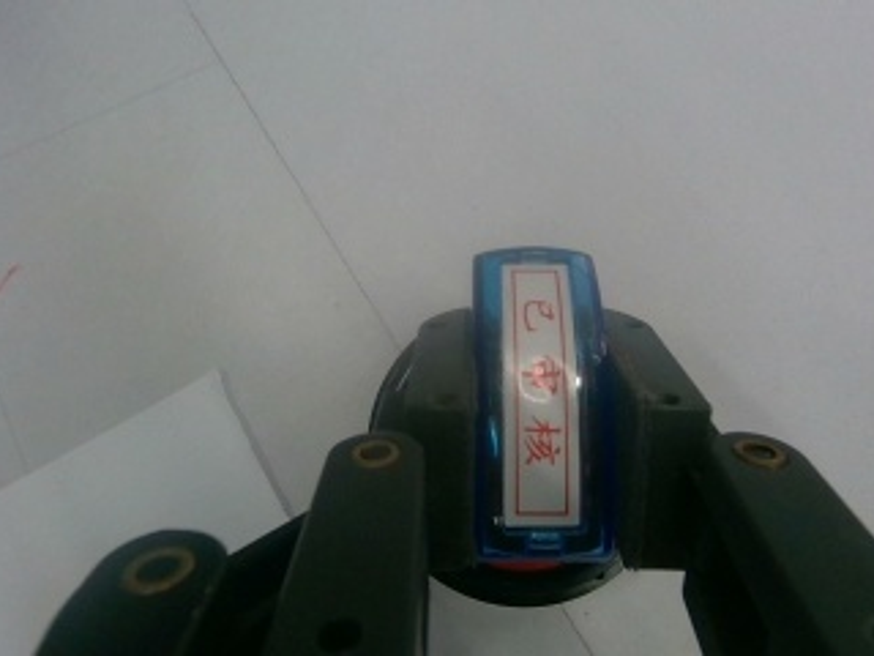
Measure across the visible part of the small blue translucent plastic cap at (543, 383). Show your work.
Real size ≈ 4.6 cm
Endpoints: (542, 249), (545, 558)
Size in the image = √((545 - 542)² + (558 - 249)²) = 309 px
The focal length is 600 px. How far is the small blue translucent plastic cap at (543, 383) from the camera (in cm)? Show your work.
Distance from the camera = focal length · real size / size in the image = 600 · 4.6 / 309 = 8.9 cm
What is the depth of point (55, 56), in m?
0.18
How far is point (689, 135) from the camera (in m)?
0.18
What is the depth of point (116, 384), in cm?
15.1
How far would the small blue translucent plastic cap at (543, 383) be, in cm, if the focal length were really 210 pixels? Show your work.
Distance from the camera = focal length · real size / size in the image = 210 · 4.6 / 309 = 3.1 cm
